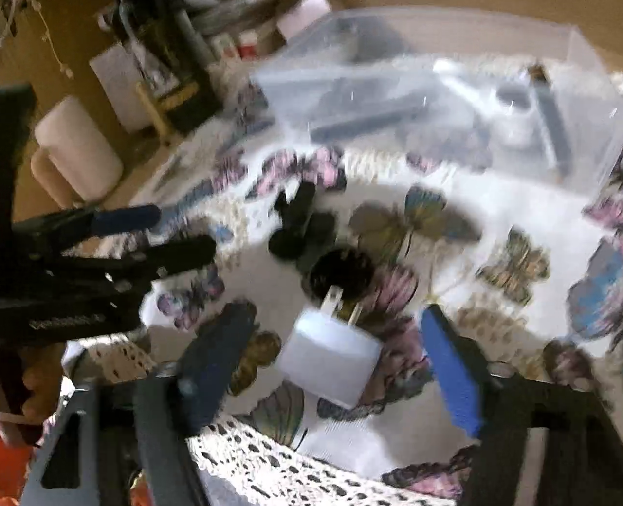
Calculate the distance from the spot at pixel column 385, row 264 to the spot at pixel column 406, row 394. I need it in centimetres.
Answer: 7 centimetres.
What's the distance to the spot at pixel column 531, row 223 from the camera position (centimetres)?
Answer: 14 centimetres.
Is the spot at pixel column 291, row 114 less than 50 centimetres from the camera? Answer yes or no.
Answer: Yes.
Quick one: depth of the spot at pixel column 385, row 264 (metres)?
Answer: 0.16 metres.
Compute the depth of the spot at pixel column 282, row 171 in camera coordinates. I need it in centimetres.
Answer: 23 centimetres.
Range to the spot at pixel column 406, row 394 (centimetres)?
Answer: 12 centimetres.
